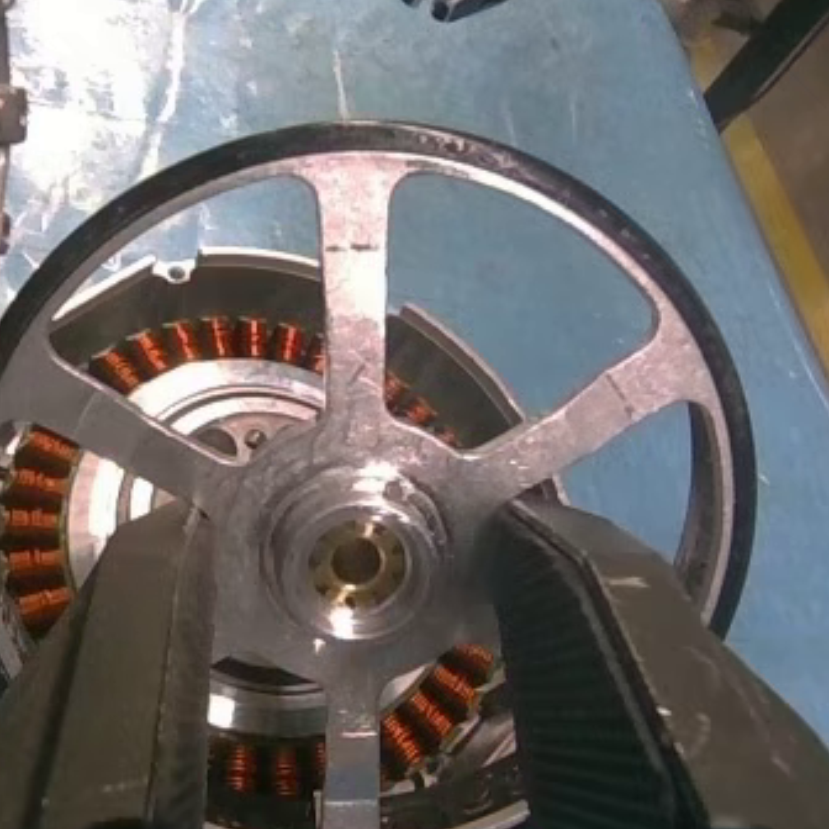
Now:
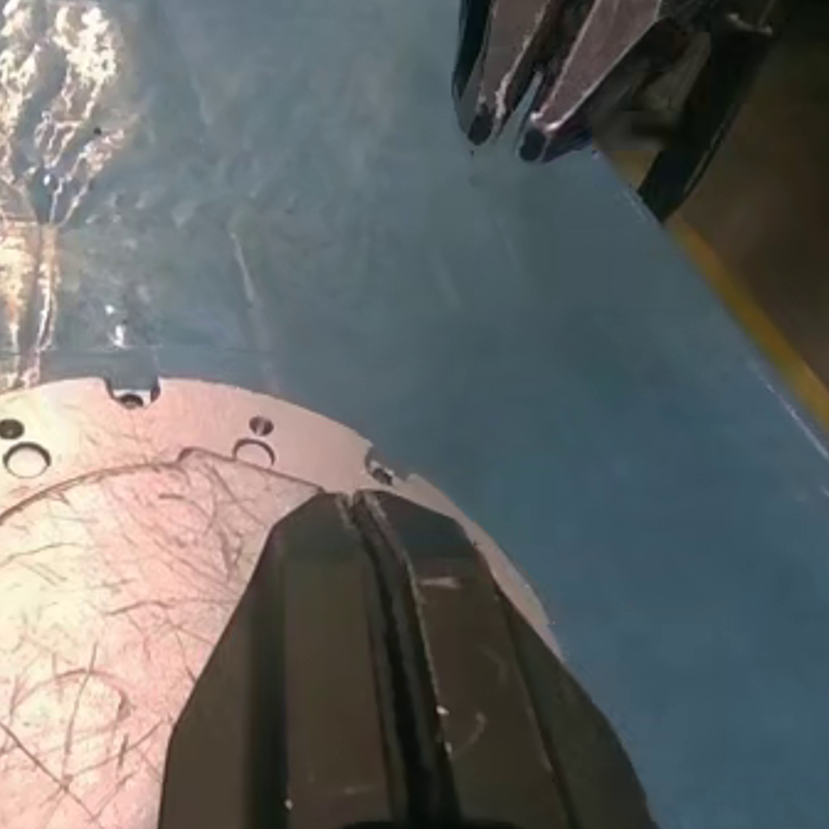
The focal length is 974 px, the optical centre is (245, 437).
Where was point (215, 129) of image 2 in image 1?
out of view
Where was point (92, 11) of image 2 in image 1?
out of view
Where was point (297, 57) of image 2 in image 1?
out of view
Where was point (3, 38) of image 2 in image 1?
out of view
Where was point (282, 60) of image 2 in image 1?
out of view
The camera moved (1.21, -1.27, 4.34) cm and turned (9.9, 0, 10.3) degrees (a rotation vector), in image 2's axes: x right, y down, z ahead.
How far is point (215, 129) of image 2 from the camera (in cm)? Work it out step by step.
In image 1: out of view, so can't triangulate
Depth by eye ≈ 26.6 cm
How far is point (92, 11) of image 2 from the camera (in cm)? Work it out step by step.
In image 1: out of view, so can't triangulate
Depth by eye ≈ 30.3 cm
